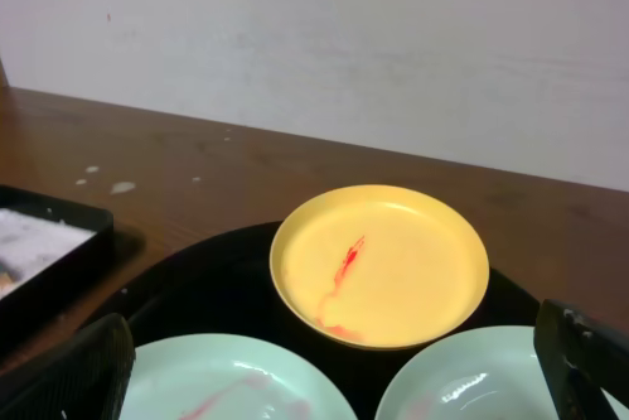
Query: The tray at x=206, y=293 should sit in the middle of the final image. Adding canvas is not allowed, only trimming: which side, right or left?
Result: Right
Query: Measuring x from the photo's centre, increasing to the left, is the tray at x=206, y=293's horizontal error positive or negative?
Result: Positive
